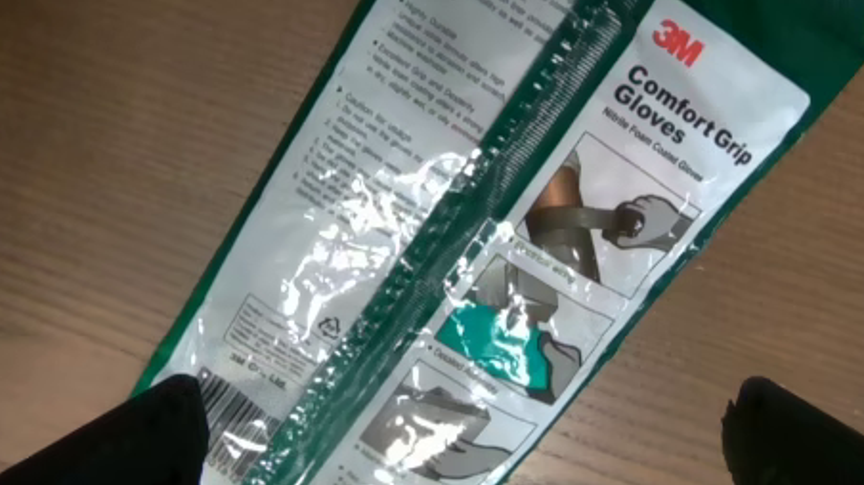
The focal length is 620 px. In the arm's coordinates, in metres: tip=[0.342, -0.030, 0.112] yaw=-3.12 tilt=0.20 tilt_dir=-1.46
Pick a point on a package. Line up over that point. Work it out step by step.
Package: at (633, 2)
Spot straight below the gripper: (465, 216)
Error right in the picture ≈ 0.047 m
Error up in the picture ≈ 0.065 m
Picture right, in the arm's axes = (cos(yaw), sin(yaw)) = (cos(-3.12), sin(-3.12)) = (-1.000, -0.022)
Picture up, in the arm's axes = (-sin(yaw), cos(yaw)) = (0.022, -1.000)
Move = error right × picture right + error up × picture up = 0.047 × (-1.000, -0.022) + 0.065 × (0.022, -1.000) = (-0.046, -0.066) m
Target = tip + move = (0.342, -0.030) + (-0.046, -0.066) = (0.296, -0.096) m
Length of the move = √((-0.046)² + (-0.066)²) = 0.080 m
Already lined up (within 0.02 m)? 0.080 ≥ 0.02, so no
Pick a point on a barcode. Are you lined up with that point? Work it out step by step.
Barcode: at (241, 426)
Spot straight below the gripper: (465, 216)
Error right in the picture ≈ -0.081 m
Error up in the picture ≈ -0.082 m
Picture right, in the arm's axes = (cos(yaw), sin(yaw)) = (cos(-3.12), sin(-3.12)) = (-1.000, -0.022)
Picture up, in the arm's axes = (-sin(yaw), cos(yaw)) = (0.022, -1.000)
Move = error right × picture right + error up × picture up = -0.081 × (-1.000, -0.022) + (-0.082) × (0.022, -1.000) = (0.079, 0.084) m
Target = tip + move = (0.342, -0.030) + (0.079, 0.084) = (0.421, 0.054) m
Length of the move = √(0.079² + 0.084²) = 0.115 m
Lined up (within 0.02 m)? 0.115 ≥ 0.02, so no
